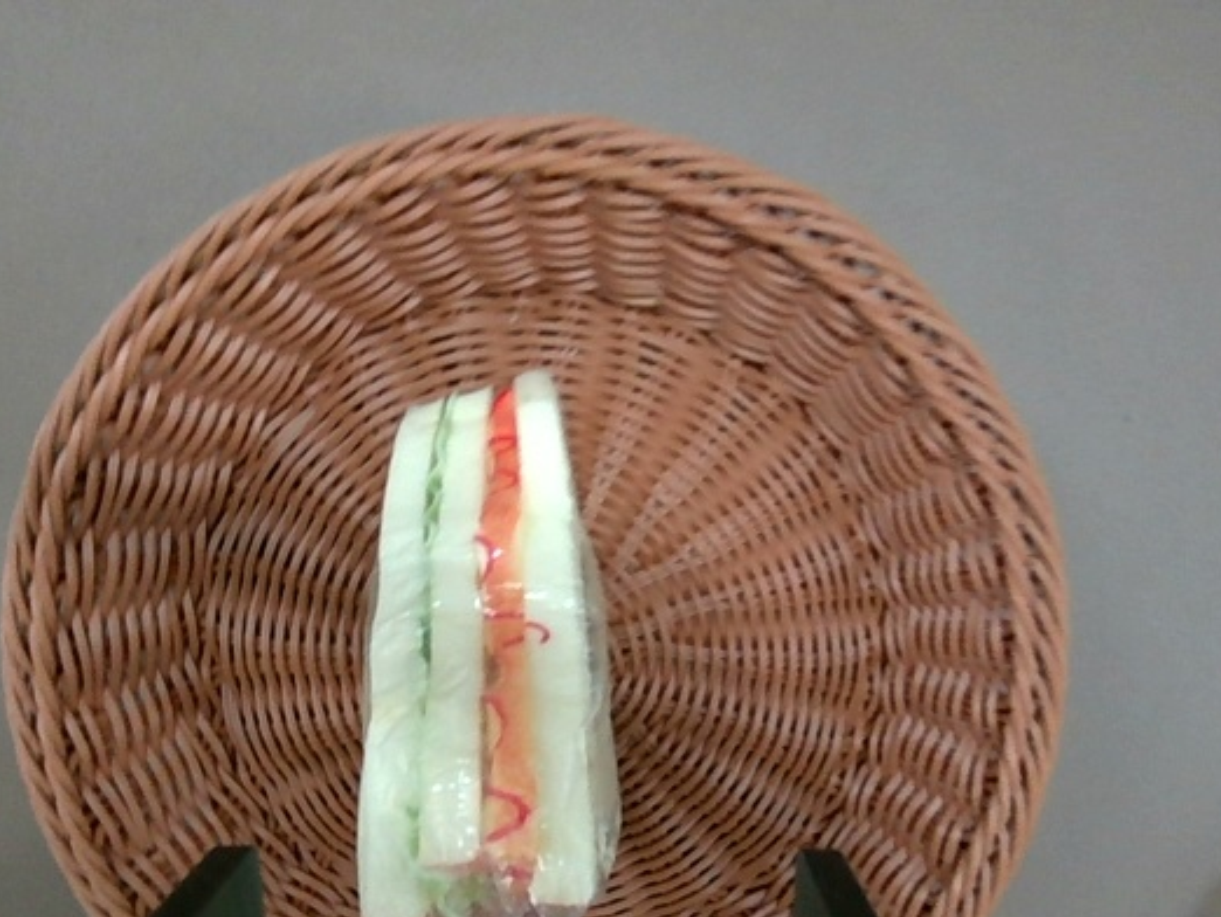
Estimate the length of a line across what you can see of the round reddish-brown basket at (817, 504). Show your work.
Actual size ≈ 28.9 cm
Edges: (3, 619), (1063, 619)
Apparent size = 1063 − 3 = 1060 px
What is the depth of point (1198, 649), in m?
0.30
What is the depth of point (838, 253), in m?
0.23
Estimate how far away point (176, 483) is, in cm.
26.8
